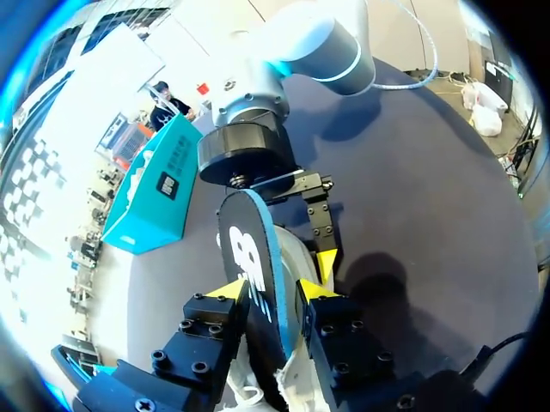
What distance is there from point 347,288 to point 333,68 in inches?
10.52

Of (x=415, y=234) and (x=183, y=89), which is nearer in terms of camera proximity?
(x=415, y=234)

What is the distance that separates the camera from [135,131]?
206.0 centimetres

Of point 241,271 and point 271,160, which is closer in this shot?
point 241,271

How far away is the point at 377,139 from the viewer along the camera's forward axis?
9.53 inches

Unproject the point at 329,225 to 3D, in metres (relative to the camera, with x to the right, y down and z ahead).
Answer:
(0.051, 0.014, 0.160)

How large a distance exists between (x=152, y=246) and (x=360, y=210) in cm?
47.7

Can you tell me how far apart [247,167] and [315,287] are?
0.100 metres

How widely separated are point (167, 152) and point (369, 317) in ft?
1.649

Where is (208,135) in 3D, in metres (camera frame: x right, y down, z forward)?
(-0.049, -0.056, 0.122)

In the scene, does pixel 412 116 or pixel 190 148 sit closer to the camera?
pixel 412 116

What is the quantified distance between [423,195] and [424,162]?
2.25 inches

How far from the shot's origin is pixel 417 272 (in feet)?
0.470

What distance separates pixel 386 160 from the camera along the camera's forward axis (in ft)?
0.724

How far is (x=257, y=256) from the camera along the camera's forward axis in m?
0.094

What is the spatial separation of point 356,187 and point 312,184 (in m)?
0.104

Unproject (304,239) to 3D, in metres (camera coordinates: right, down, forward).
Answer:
(0.040, 0.038, 0.230)

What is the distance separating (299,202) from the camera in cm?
26.2

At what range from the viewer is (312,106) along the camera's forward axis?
1.193 feet

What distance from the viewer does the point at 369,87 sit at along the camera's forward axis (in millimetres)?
207

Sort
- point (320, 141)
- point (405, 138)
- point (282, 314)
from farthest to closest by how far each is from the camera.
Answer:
1. point (320, 141)
2. point (405, 138)
3. point (282, 314)

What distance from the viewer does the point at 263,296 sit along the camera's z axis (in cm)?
9.5

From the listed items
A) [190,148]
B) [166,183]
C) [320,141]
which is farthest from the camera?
[190,148]
